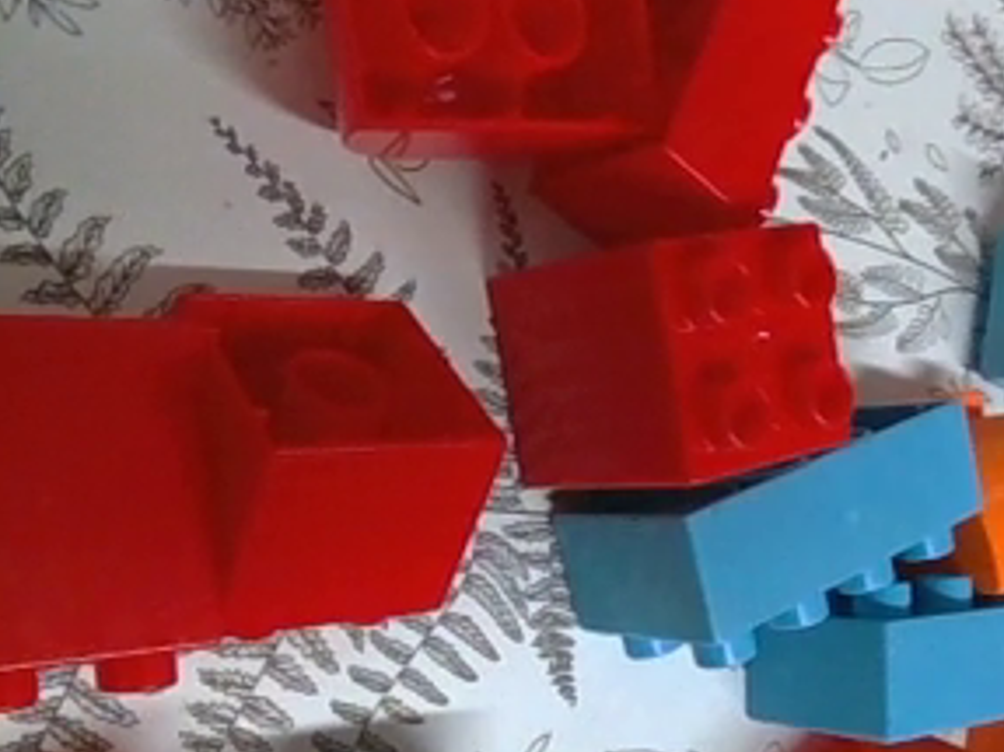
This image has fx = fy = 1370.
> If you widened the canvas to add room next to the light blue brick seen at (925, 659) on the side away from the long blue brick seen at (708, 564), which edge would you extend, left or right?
right
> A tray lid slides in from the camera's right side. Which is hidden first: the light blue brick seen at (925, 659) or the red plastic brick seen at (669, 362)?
the light blue brick
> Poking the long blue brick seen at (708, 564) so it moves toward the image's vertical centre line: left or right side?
right
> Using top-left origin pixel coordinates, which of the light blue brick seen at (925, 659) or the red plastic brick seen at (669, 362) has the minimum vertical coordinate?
the red plastic brick
